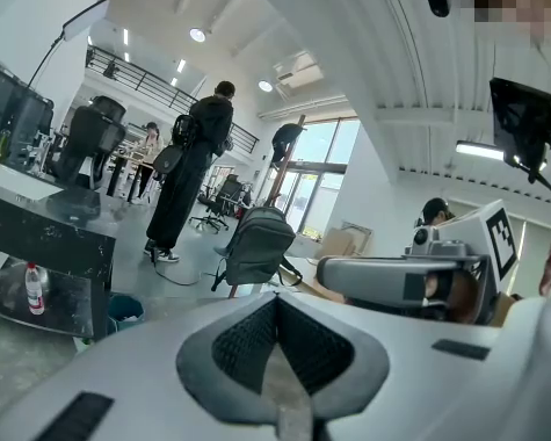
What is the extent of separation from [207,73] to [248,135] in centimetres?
278.9

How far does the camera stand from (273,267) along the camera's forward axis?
40.36 inches

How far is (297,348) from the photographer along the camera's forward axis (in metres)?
0.09

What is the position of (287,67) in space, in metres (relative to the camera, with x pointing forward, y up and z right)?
(4.226, 4.626, 0.368)

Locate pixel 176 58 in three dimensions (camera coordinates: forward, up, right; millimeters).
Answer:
(3863, 5174, -3212)

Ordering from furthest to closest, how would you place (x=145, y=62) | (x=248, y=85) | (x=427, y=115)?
(x=248, y=85) > (x=145, y=62) > (x=427, y=115)

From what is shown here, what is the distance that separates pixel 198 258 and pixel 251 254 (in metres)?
1.25

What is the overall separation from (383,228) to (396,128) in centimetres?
201.5

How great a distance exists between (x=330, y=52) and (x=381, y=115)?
113.3 cm

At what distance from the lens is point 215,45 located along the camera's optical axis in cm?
392.3

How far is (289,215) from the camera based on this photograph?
558.3 cm

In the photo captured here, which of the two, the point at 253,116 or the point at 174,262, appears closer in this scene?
the point at 174,262

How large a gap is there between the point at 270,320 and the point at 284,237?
2.555 ft

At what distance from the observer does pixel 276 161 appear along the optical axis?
3.500 ft

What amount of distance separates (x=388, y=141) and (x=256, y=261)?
9.270ft

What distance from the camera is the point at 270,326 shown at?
0.10 metres

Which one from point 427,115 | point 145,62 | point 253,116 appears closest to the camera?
point 427,115

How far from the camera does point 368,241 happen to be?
349.5 cm

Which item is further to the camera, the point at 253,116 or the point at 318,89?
the point at 253,116

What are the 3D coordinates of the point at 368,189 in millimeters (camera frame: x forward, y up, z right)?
(3699, 676, 2120)

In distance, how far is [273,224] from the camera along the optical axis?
830 millimetres

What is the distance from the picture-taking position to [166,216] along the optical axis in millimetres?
1398

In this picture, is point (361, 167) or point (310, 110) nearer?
point (361, 167)
